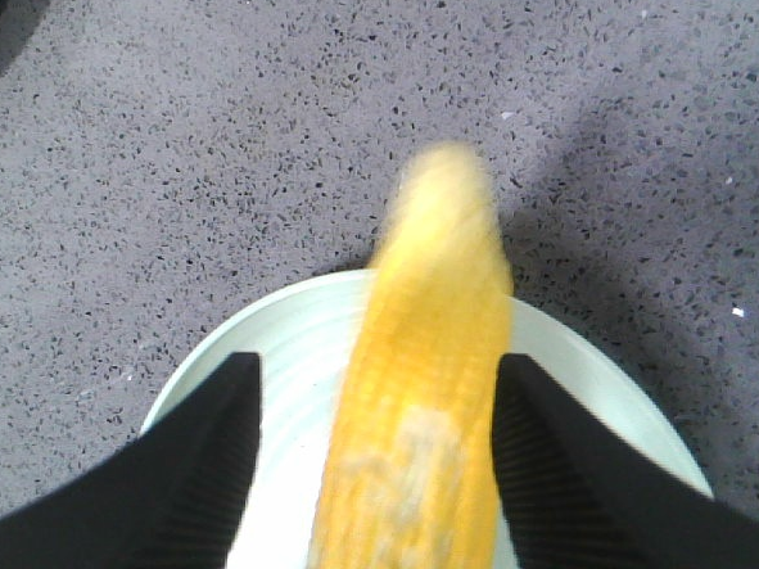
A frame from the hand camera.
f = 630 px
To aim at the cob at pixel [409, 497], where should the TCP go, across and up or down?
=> Move the gripper 0.7 centimetres to the right and 4.7 centimetres down.
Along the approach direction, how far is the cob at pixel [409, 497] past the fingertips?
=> 2.5 centimetres.
